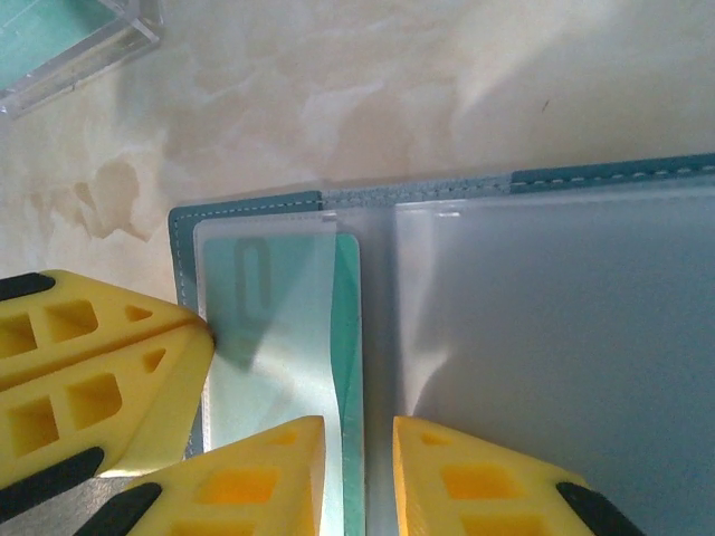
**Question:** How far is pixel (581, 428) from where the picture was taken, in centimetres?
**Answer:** That's 8 centimetres.

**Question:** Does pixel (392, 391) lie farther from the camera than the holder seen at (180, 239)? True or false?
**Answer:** false

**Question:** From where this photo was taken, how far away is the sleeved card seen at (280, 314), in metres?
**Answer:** It's 0.12 metres away.

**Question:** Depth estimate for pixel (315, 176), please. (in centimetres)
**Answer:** Looks like 11 centimetres.

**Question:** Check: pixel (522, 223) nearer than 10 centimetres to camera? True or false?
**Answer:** true

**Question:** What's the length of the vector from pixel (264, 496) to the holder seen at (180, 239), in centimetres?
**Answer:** Approximately 9 centimetres.

